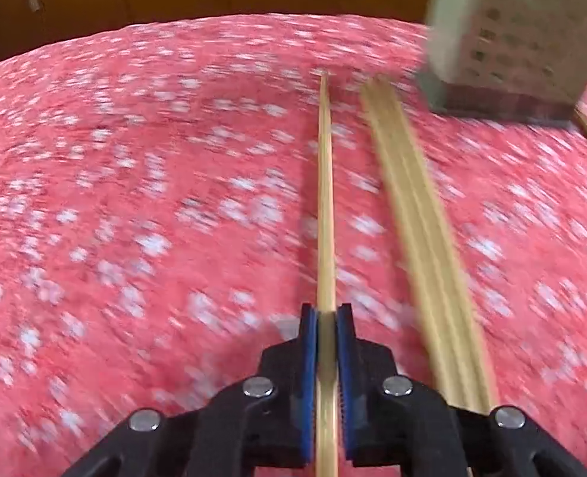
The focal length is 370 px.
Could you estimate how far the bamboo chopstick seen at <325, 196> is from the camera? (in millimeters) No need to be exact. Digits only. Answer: 161
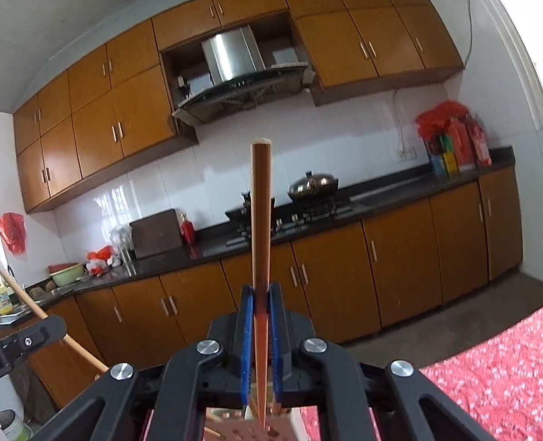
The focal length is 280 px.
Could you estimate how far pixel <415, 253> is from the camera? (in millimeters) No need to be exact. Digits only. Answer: 1393
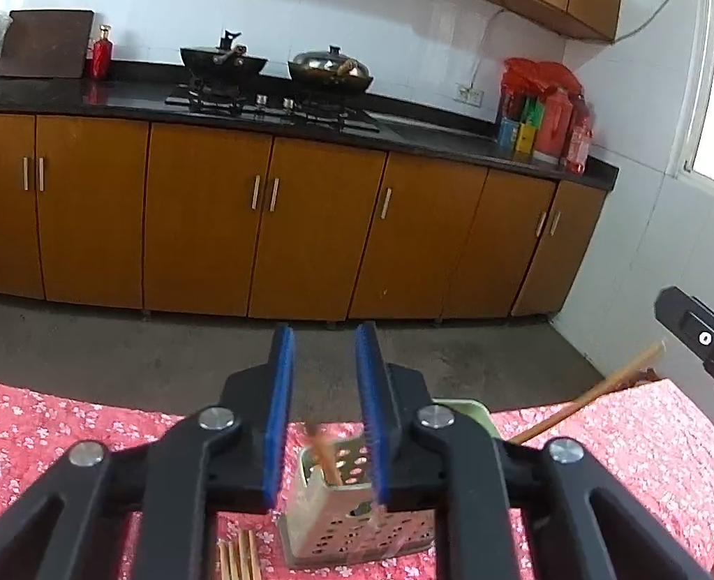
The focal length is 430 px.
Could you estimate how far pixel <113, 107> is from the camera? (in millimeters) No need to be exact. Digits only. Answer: 1022
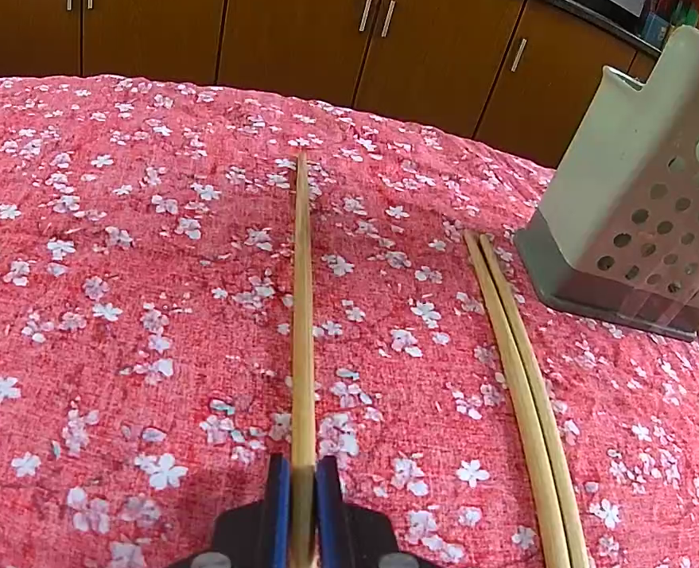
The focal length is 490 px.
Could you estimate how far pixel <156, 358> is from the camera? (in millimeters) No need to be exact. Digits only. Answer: 140
